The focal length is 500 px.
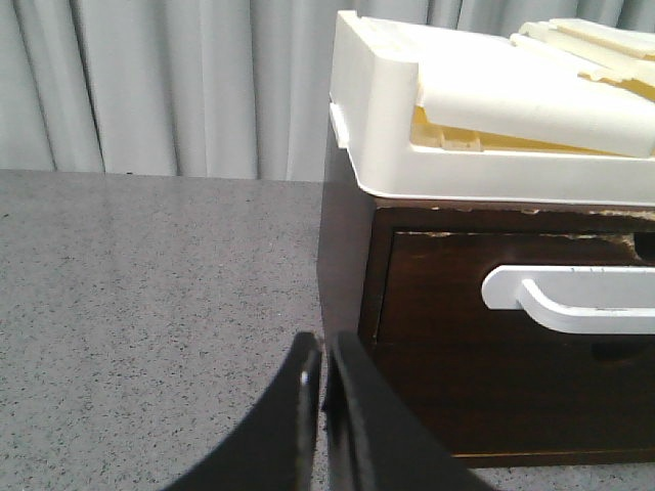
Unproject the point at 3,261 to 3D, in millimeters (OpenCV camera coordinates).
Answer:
(-355, 40, 557)

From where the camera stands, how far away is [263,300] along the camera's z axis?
1.745ft

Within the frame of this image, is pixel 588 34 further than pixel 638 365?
Yes

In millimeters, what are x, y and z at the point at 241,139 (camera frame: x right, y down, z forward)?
(-132, -129, 763)

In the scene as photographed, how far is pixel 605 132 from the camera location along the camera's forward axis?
10.41 inches

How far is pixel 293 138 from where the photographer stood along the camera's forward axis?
76.8 cm

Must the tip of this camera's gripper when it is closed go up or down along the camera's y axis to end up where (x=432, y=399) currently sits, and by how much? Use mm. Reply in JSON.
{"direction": "down", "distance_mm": 82}

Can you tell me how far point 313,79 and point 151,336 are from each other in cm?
42.5

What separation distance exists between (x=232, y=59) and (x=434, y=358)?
0.53 meters

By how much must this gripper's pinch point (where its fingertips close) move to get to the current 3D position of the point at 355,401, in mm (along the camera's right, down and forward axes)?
(5, -4, -33)

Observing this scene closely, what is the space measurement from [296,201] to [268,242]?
12.7cm

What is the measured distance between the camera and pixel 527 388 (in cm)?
33.5

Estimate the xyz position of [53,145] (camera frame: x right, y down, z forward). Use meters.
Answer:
(-0.407, -0.118, 0.755)

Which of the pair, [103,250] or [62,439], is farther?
[103,250]

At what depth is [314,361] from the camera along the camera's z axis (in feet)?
0.32

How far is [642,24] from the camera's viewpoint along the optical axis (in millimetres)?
722

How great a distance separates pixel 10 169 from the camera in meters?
0.76

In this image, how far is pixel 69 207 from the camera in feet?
2.21

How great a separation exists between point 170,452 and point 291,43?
539mm

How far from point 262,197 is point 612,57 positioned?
0.51 meters

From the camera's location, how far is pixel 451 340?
31.0cm

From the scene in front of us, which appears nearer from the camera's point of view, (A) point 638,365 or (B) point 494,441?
(A) point 638,365

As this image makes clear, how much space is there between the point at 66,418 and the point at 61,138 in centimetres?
49.4

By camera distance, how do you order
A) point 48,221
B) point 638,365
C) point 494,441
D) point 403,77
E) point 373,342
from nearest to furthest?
point 403,77, point 373,342, point 638,365, point 494,441, point 48,221

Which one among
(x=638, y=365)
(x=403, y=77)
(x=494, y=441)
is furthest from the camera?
(x=494, y=441)

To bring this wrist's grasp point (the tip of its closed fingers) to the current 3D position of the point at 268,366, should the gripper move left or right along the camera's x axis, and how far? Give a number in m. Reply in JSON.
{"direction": "left", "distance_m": 0.052}

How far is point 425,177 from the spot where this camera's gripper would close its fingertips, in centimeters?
17.0
